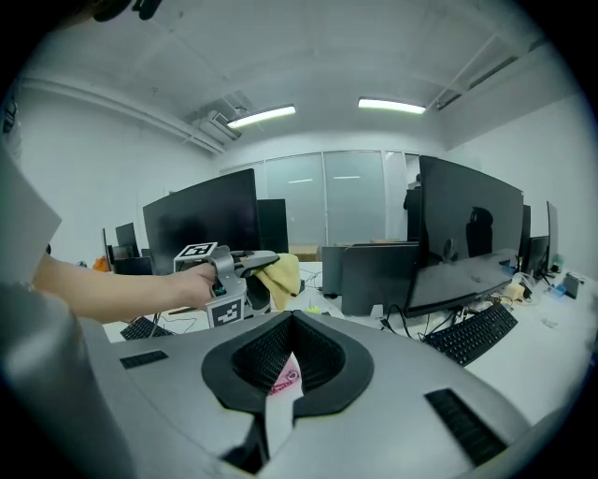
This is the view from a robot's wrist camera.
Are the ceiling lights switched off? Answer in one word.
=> No
Could you tell me how far apart the cloth near (x=280, y=272) and the spot at pixel (x=292, y=188) really are?
=> Measured point to point, the cloth near (x=280, y=272) and the spot at pixel (x=292, y=188) are 2.71 m apart.
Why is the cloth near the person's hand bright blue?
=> It isn't blue; it's yellow.
Kindly provide the distance between the spot at pixel (x=190, y=260) and the spot at pixel (x=216, y=161).
=> Measured in 3D, the distance from the spot at pixel (x=190, y=260) to the spot at pixel (x=216, y=161) is 3.80 m.
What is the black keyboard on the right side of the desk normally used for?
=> It is used for typing and entering commands into a computer.
Could you figure out which of the cloth near (x=280, y=272) and the spot at pixel (x=292, y=188) is farther away?
=> Of the cloth near (x=280, y=272) and the spot at pixel (x=292, y=188), the one farther from the camera is the spot at pixel (x=292, y=188).
